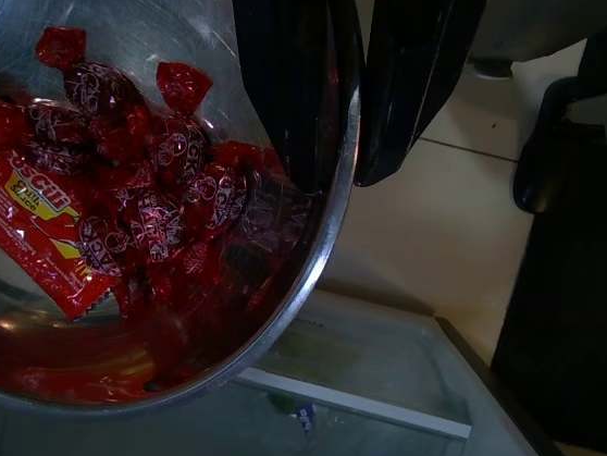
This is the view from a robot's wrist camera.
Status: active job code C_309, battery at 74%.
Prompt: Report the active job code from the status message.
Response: C_309

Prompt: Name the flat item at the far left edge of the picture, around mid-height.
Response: a red chilli sauce sachet

Prompt: distance camera the steel bowl @ (311, 280)
Reply in plain English.
Response: About 9.6 centimetres.

Prompt: If I'm looking through this camera, how far away is the point at (172, 155)? Reply in plain English.
Response: 14.5 centimetres from the camera.

Prompt: What's the distance from my viewpoint to the point @ (28, 224)? Reply in plain English.
Response: Roughly 14.9 centimetres from the viewpoint.

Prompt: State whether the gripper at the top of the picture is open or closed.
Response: nearly closed, on the bowl's rim

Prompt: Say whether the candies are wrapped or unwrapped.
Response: The candies are still wrapped in shiny red wrappers.

